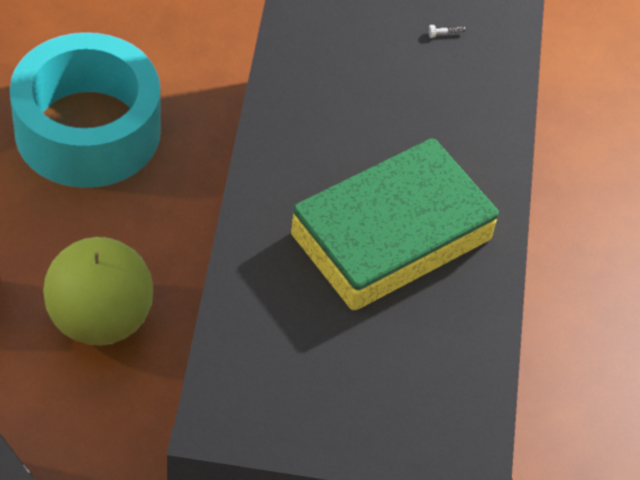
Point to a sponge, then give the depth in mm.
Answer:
[393, 223], 839 mm

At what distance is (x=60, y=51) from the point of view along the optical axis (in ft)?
3.84

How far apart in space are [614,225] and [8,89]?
18.26 inches

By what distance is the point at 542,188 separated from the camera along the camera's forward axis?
1.19 meters

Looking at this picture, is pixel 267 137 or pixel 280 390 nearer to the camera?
pixel 280 390

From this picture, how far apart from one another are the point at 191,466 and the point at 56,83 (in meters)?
0.48

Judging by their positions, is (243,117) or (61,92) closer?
(243,117)

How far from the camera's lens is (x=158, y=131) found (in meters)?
1.18

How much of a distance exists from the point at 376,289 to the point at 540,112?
0.45m

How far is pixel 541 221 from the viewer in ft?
3.85

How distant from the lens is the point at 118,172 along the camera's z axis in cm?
115.6

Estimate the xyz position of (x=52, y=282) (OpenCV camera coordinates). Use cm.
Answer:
(-17.4, 2.8, 104.4)

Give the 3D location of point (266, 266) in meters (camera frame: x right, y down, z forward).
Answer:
(-0.028, 0.014, 0.847)

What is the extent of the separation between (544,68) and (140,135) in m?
0.33

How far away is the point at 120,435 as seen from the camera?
1.04 meters

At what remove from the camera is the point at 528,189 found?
2.924ft

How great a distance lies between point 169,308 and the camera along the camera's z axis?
110.3 centimetres
